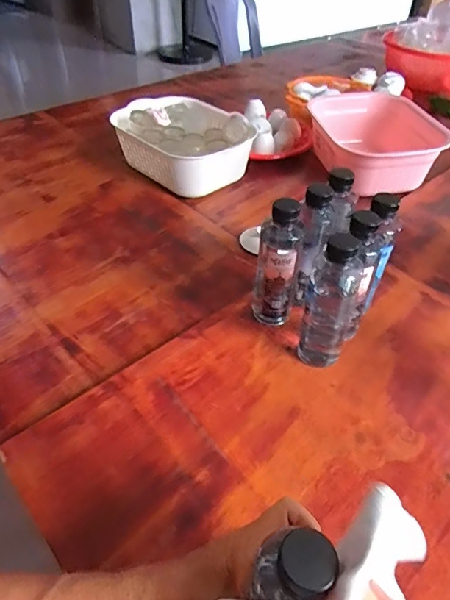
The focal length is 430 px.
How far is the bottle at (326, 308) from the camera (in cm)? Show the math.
Edges: (346, 232), (315, 366)
True span ≈ 16.0 cm
Span in the image = √((346 − 315)² + (366 − 232)²) = 138 px
Distance = focal length × true span / span in the image = 430 × 16.0 / 138 = 49.9 cm
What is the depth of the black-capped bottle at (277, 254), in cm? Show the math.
Edges: (286, 197), (269, 325)
True span ≈ 16.4 cm
Span in the image = √((286 − 269)² + (325 − 197)²) = 129 px
Distance = focal length × true span / span in the image = 430 × 16.4 / 129 = 54.7 cm
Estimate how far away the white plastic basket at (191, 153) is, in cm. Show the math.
Edges: (116, 135), (256, 135)
True span ≈ 29.6 cm
Span in the image = 256 − 116 = 140 px
Distance = focal length × true span / span in the image = 430 × 29.6 / 140 = 90.9 cm
